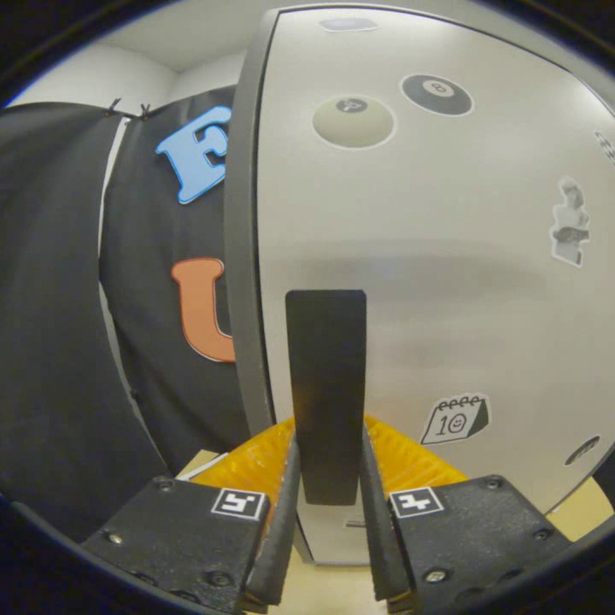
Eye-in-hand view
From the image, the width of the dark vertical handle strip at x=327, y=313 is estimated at 30 mm.
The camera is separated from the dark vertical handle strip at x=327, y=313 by 105 mm.
